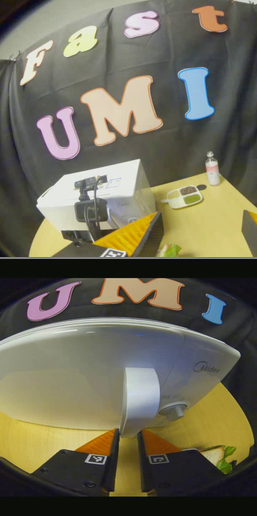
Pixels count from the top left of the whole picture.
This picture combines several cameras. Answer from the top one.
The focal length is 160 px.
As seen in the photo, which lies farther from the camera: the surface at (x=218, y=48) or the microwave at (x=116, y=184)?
the surface at (x=218, y=48)
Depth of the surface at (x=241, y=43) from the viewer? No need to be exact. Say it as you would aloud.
twenty-five inches
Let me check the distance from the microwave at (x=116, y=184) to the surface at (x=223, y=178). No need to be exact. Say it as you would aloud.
twenty-two inches
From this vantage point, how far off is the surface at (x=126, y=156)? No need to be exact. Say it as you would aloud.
thirty-three inches
